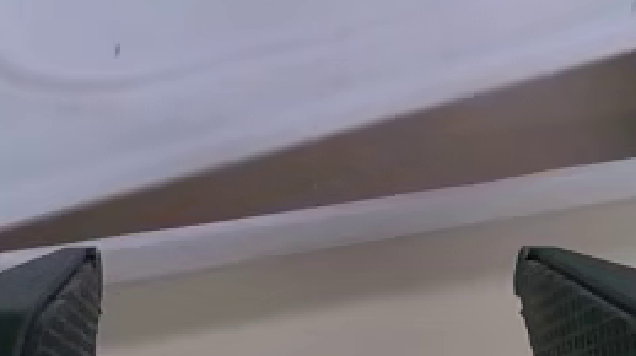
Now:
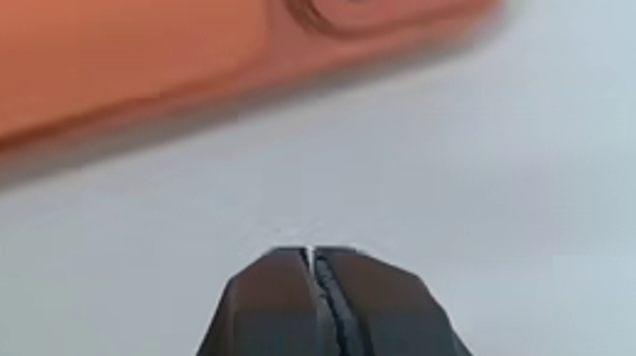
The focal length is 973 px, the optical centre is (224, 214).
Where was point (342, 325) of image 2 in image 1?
on the gripper
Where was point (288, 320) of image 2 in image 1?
on the gripper
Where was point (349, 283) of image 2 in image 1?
on the gripper
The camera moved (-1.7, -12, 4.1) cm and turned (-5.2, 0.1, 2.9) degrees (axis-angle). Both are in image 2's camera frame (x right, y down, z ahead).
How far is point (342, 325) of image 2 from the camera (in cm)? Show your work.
In image 1: it moves with the camera, so can't triangulate
Depth ≈ 7.8 cm
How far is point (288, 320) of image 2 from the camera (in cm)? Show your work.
In image 1: it moves with the camera, so can't triangulate
Depth ≈ 7.7 cm
